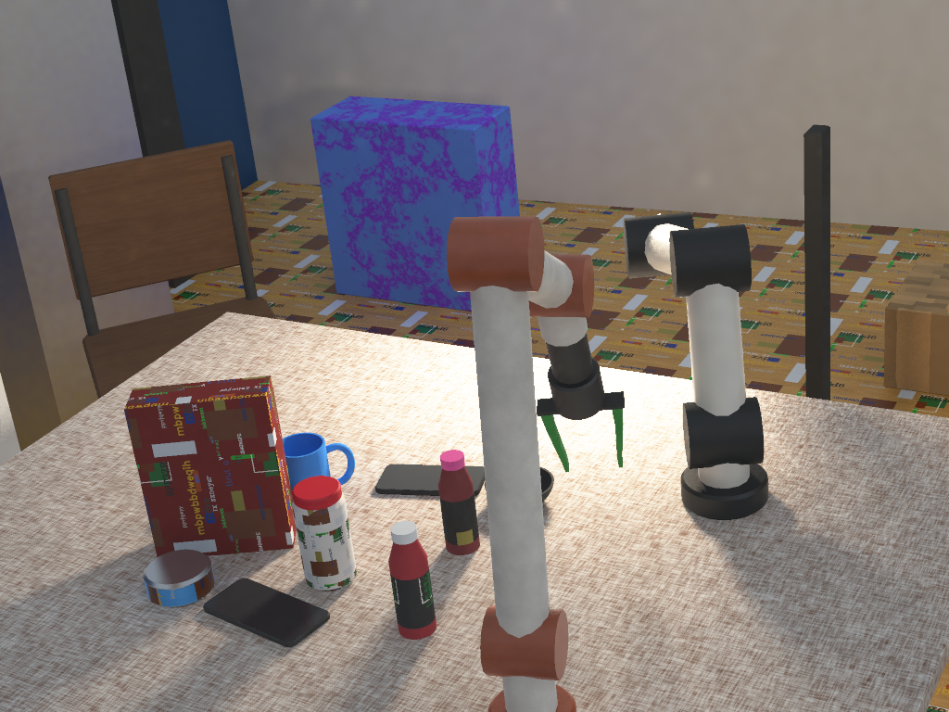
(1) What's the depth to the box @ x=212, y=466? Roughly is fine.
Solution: Approx. 2.0 m
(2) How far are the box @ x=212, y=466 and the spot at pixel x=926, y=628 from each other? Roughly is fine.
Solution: Approx. 0.9 m
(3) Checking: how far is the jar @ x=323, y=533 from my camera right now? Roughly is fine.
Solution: Approx. 1.9 m
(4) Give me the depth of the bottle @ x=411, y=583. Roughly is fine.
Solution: Approx. 1.8 m
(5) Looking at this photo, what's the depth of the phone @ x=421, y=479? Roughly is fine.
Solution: Approx. 2.1 m
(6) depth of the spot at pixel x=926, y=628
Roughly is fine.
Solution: Approx. 1.7 m
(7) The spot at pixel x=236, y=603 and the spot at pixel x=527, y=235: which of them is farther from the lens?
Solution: The spot at pixel x=236, y=603
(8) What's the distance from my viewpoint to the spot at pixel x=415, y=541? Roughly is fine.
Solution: Approx. 1.8 m
